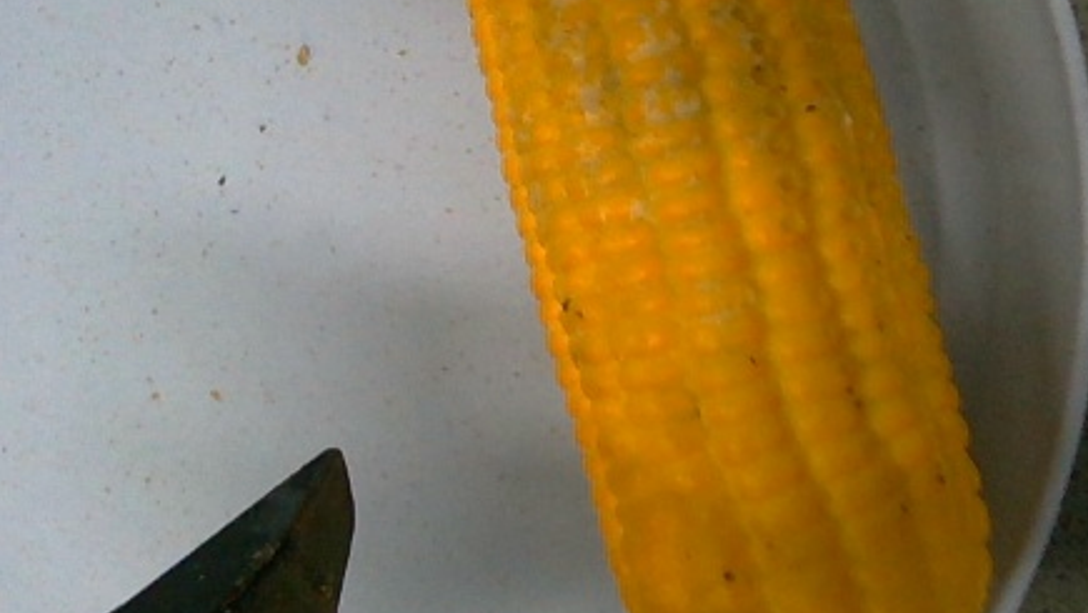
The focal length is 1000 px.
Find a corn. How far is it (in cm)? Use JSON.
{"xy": [724, 253], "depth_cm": 10.8}
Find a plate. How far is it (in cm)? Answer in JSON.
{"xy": [191, 238], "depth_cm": 15.3}
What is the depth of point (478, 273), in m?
0.153
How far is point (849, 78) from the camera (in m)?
0.117
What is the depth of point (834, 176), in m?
0.111
